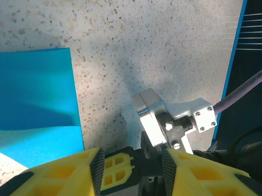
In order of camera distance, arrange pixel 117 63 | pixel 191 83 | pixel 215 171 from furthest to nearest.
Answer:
1. pixel 191 83
2. pixel 117 63
3. pixel 215 171

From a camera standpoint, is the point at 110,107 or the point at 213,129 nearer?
the point at 110,107

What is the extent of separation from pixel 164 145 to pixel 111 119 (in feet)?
0.227

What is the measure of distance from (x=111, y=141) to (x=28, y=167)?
0.086 meters

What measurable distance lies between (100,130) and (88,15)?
0.112m

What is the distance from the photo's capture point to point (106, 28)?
0.148 m

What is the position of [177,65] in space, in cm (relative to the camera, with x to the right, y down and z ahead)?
(7.7, -5.4, 26.3)

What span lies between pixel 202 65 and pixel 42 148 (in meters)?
0.333

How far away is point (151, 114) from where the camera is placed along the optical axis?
0.125 meters

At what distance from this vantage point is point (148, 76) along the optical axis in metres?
0.212

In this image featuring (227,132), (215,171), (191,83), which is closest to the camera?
(215,171)

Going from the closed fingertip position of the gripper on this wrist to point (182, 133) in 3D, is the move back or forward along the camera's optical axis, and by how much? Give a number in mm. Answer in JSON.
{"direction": "forward", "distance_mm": 29}

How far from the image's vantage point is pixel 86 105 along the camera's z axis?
151 millimetres

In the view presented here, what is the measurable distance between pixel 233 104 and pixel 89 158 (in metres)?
0.648

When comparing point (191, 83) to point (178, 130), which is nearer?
point (178, 130)

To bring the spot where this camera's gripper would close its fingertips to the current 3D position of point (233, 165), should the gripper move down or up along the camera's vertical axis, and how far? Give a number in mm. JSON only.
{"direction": "down", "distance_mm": 32}

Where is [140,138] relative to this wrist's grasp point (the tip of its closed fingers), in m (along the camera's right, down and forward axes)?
(0.012, 0.025, 0.138)

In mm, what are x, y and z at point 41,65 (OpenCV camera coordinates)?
(-64, -24, 114)

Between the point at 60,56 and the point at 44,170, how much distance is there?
0.284 feet

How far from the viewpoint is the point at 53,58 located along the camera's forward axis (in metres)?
0.119

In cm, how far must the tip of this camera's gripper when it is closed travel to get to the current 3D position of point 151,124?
4.0

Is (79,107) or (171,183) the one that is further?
(79,107)

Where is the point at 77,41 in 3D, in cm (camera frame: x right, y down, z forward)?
(-4.4, -4.6, 13.0)

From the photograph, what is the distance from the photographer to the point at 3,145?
10.8 centimetres

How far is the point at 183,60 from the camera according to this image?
0.274 meters

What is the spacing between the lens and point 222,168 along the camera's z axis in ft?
0.215

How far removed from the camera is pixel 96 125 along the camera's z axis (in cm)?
16.5
